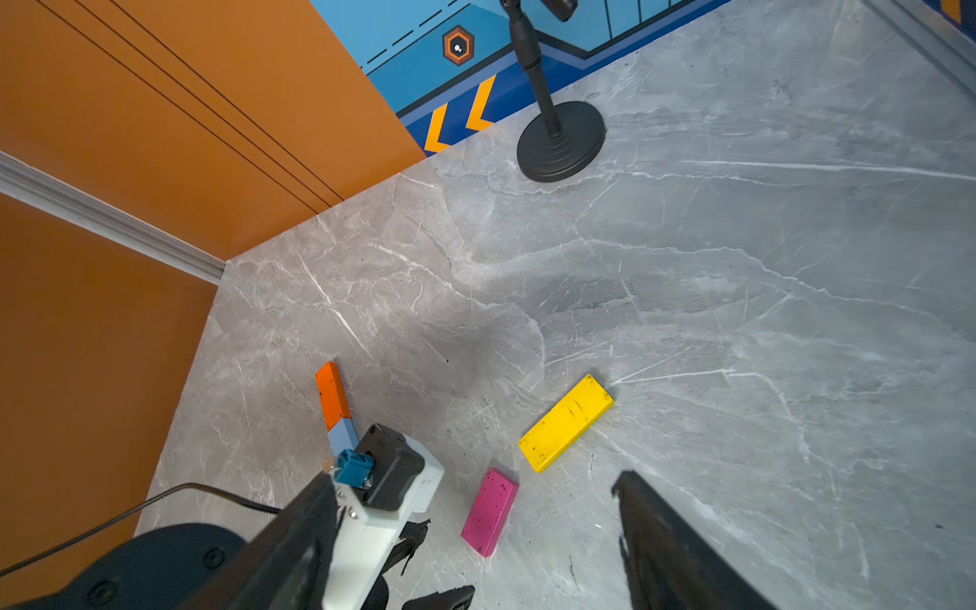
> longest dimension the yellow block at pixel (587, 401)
~8.9cm
